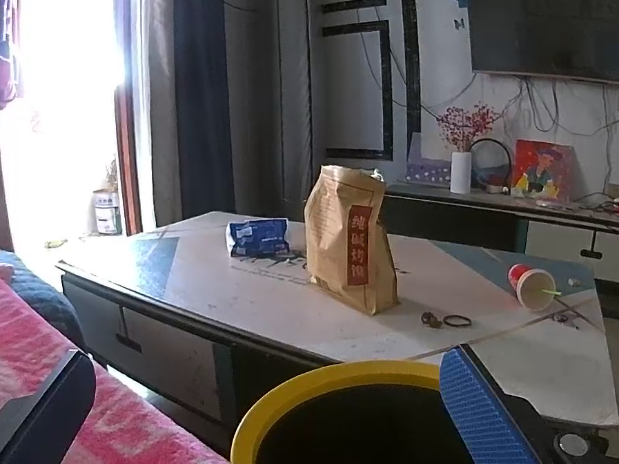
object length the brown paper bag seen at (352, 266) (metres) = 0.250
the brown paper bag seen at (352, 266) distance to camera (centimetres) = 74.3
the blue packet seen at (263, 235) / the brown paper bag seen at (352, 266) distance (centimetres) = 39.9
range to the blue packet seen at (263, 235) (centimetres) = 110.6
